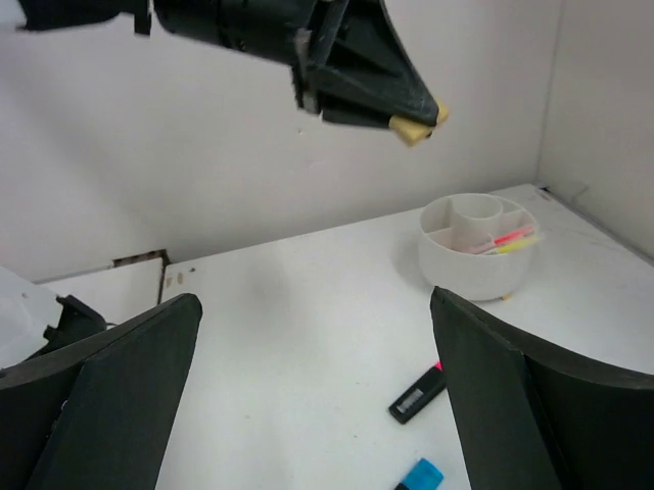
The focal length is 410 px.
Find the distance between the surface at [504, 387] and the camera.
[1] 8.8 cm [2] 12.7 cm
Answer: [1]
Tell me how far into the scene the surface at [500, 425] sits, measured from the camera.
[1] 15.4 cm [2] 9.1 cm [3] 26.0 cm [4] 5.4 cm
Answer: [2]
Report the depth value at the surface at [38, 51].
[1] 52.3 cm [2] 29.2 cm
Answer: [1]
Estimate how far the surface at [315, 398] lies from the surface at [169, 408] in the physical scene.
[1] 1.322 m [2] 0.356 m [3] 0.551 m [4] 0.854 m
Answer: [2]
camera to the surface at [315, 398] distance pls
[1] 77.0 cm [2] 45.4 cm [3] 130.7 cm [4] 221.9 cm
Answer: [2]
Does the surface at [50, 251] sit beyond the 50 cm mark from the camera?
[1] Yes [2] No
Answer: [1]
